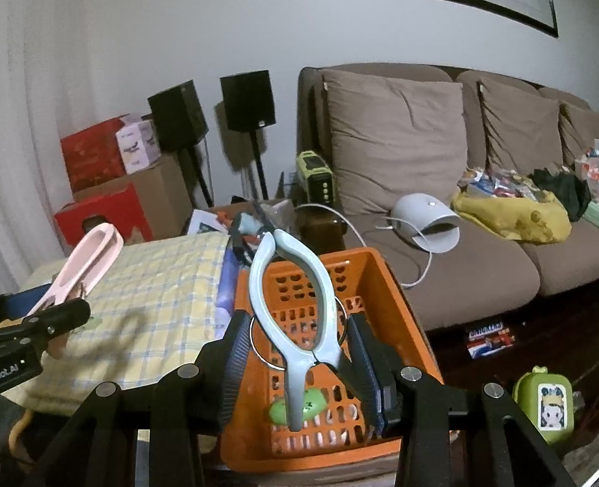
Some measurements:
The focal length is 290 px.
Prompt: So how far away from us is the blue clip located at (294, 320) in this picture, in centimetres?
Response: I'd say 47.4 centimetres.

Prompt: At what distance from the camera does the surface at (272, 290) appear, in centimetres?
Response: Depth: 49.8 centimetres.

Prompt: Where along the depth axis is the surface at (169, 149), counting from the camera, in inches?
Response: It's about 35.4 inches away.

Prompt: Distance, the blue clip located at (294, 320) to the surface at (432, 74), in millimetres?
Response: Roughly 1077 millimetres.

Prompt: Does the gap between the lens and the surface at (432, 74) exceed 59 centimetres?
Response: yes

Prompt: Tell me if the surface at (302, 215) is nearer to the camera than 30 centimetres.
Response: no

